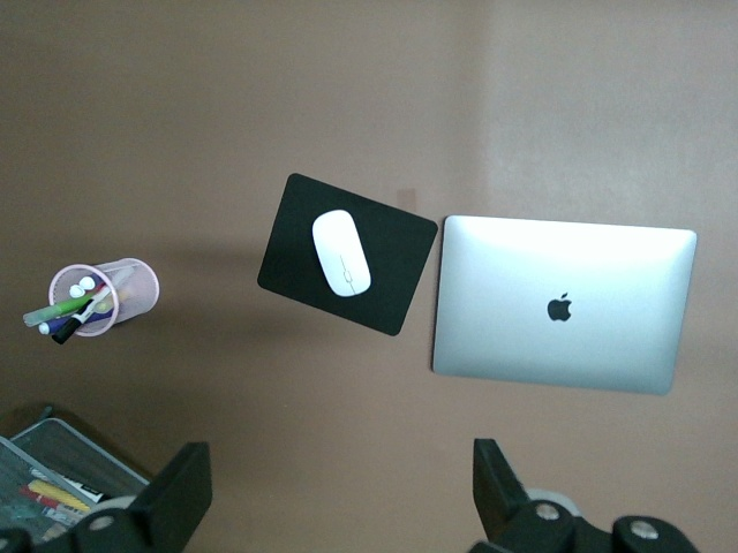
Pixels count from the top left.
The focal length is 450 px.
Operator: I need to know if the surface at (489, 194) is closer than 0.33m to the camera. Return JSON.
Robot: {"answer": false}
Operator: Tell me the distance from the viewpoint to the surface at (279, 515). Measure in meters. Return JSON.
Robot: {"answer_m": 0.668}
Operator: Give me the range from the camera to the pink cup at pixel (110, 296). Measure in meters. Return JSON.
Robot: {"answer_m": 0.554}
